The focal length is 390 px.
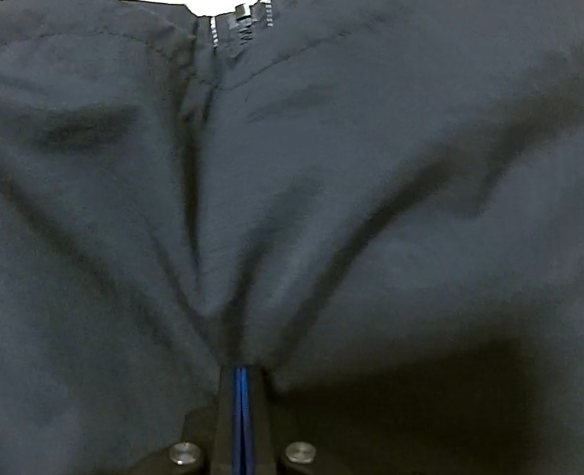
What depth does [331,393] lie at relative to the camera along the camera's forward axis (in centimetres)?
11.3

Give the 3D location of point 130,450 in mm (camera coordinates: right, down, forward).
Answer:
(-51, 69, 102)

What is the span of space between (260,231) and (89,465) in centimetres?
9.7

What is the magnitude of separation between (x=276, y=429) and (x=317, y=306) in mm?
42

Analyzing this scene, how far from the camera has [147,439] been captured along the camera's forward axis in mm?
106

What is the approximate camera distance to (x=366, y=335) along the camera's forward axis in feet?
0.367

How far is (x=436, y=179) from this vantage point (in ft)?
0.376

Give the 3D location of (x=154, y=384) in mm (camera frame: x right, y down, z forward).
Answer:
(-45, 48, 114)

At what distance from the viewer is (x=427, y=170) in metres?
0.115

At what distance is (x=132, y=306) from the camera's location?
0.396ft

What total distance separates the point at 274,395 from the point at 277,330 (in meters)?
0.021

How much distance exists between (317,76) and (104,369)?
128 mm

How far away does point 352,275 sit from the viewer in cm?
11.8

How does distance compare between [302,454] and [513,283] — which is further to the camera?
[513,283]

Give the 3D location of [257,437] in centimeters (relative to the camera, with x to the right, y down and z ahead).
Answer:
(-0.7, 4.6, 8.1)

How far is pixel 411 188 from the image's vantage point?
116 millimetres

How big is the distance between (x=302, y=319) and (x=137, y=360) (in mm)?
57

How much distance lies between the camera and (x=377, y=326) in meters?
0.111

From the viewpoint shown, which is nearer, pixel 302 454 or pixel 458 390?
pixel 302 454

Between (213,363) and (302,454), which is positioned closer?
(302,454)

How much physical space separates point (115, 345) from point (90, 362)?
0.011m
